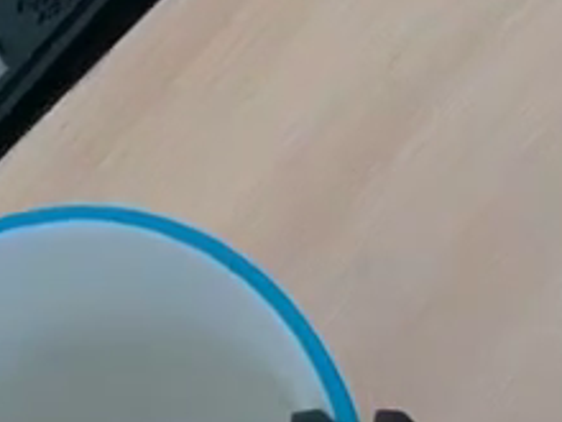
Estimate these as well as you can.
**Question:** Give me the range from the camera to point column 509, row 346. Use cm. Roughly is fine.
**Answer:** Approximately 21 centimeters.

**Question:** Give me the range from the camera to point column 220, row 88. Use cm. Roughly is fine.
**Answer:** Approximately 25 centimeters.

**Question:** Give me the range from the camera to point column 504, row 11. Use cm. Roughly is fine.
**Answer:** Approximately 25 centimeters.

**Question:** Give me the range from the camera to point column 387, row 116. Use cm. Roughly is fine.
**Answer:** Approximately 24 centimeters.

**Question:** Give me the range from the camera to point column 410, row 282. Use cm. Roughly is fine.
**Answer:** Approximately 22 centimeters.

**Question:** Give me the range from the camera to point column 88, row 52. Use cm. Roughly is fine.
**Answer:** Approximately 45 centimeters.

